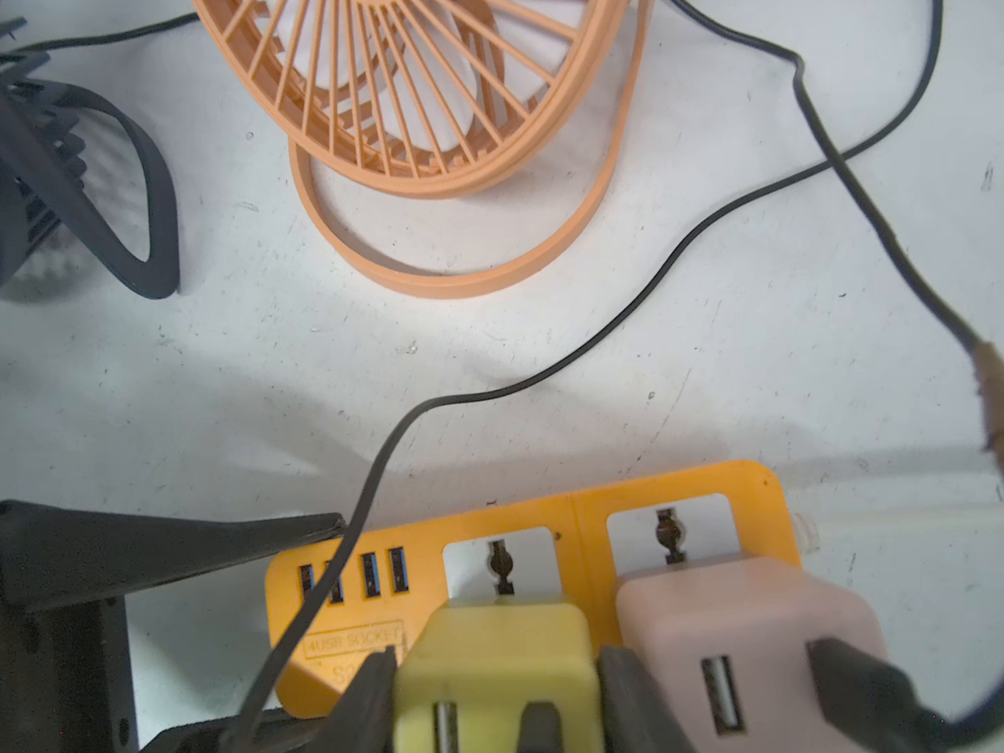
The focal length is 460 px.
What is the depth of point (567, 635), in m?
0.091
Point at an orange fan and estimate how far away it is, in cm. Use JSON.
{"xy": [420, 77], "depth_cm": 13.8}
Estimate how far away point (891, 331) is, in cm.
16.4
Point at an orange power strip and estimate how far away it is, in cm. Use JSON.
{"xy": [392, 581], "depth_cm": 14.8}
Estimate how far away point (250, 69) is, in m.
0.139
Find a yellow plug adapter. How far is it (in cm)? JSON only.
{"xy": [502, 657], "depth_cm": 8.2}
